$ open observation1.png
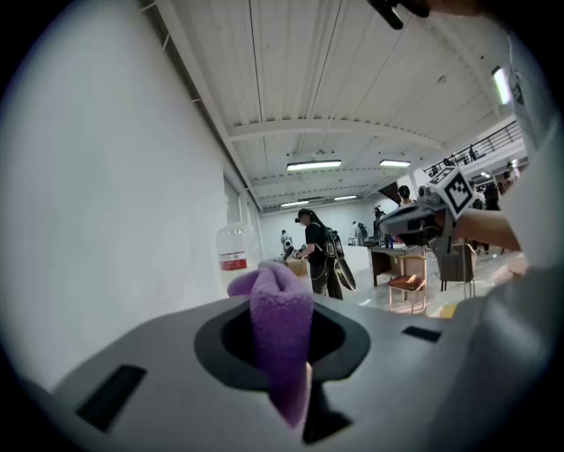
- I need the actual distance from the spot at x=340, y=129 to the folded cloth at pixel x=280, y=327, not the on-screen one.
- 2.43 meters
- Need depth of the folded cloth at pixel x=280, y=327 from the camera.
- 0.06 meters
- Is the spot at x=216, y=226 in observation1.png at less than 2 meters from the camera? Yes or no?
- yes
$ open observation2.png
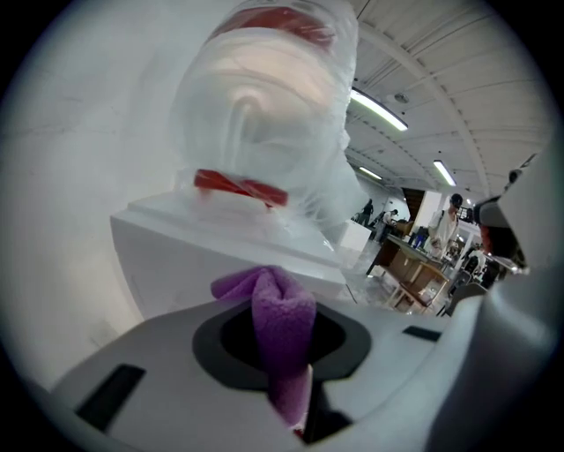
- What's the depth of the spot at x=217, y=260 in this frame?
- 0.11 meters
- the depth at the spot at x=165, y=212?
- 0.12 meters
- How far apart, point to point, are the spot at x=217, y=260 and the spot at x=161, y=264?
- 0.07 meters
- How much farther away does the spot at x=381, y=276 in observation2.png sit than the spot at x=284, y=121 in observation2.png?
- 1.78 meters
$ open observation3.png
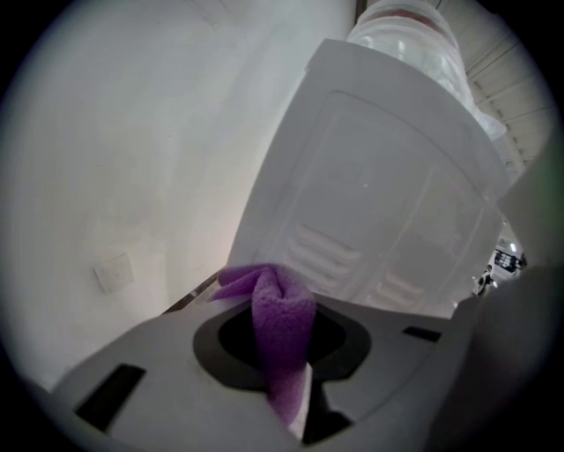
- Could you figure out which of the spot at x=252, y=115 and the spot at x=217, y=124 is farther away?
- the spot at x=252, y=115
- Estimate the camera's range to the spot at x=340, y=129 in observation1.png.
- 1.71 meters
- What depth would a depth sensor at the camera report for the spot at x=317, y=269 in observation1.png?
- 1.74 meters
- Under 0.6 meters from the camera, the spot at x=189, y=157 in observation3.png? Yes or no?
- yes
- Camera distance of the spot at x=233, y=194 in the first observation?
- 2.95 meters
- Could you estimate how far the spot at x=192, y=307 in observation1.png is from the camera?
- 0.70 meters
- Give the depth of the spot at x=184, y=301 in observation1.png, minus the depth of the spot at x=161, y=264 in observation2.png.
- 0.54 meters
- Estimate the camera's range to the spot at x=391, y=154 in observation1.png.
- 2.75 meters
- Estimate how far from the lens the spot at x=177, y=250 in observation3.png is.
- 0.36 meters
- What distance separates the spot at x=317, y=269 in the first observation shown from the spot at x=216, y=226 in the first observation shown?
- 1.40 meters
